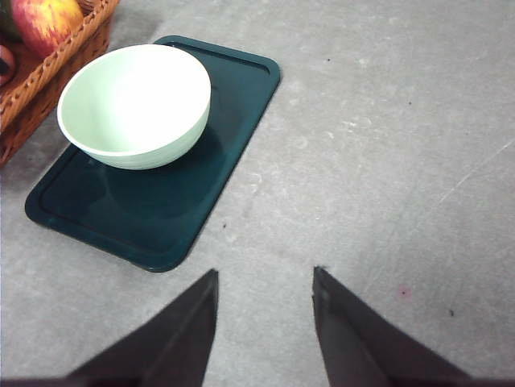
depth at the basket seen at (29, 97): 0.332 meters
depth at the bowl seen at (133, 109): 0.358 meters
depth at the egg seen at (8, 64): 0.404 meters
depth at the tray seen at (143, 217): 0.329 meters
